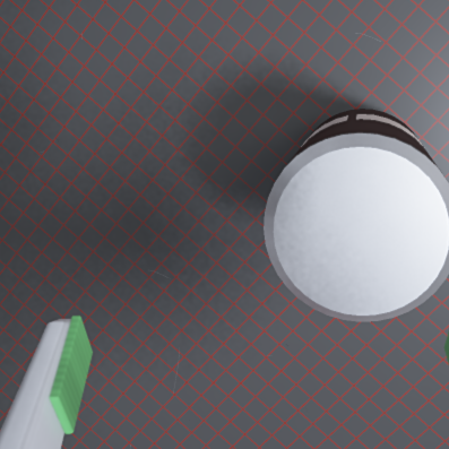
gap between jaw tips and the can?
10.1 centimetres
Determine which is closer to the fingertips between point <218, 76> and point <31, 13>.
point <218, 76>
